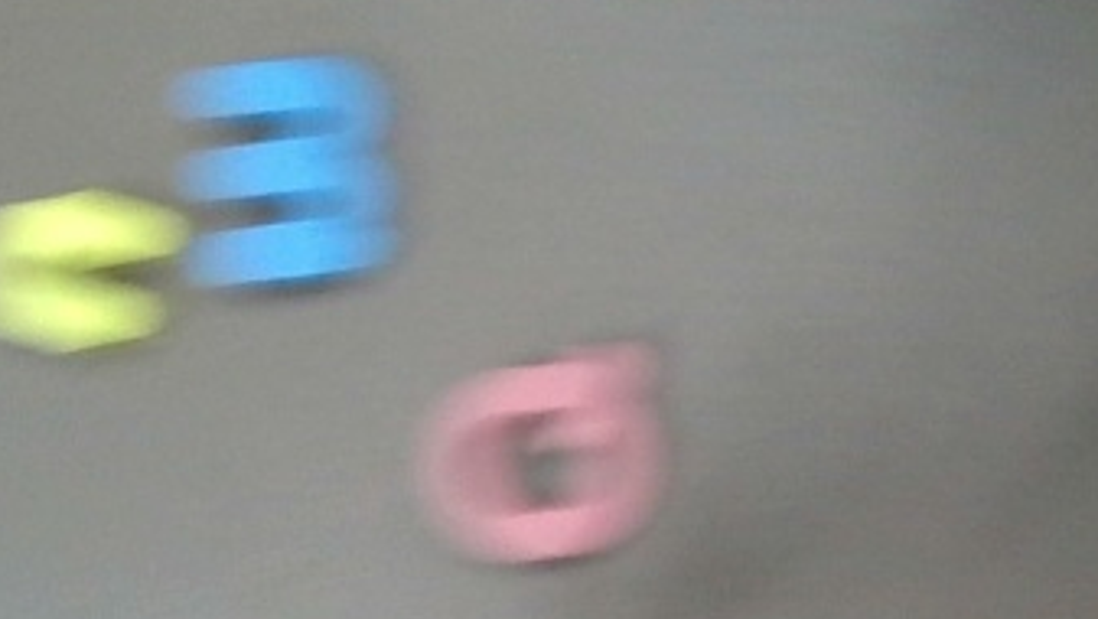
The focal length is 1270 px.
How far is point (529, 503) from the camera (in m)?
0.215
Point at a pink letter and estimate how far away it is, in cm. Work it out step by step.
Position in the image: (575, 408)
Edges: (422, 473), (661, 443)
Size in pixels = sqrt((661 - 422)**2 + (473 - 443)**2) = 241 px
Real size ~ 4.1 cm
Distance from the camera = focal length * real size / size in pixels = 1270 * 4.1 / 241 = 21.6 cm
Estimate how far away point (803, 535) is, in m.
0.215
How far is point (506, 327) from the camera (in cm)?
21.5
